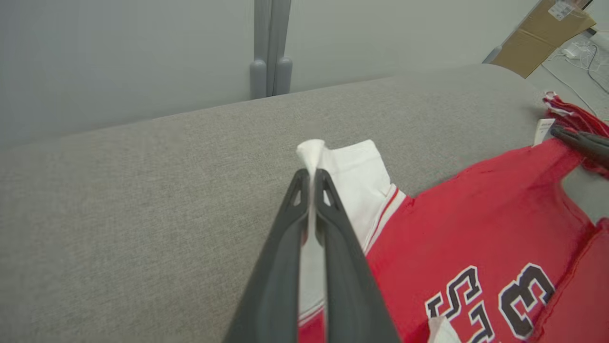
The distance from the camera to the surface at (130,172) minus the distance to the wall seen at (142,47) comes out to -8.2 inches.
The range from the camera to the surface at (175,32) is 16.4 inches.
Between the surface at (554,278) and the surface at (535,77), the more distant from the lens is the surface at (535,77).
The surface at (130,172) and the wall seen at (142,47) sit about 13.2 inches from each other.
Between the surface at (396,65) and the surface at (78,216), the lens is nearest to the surface at (78,216).
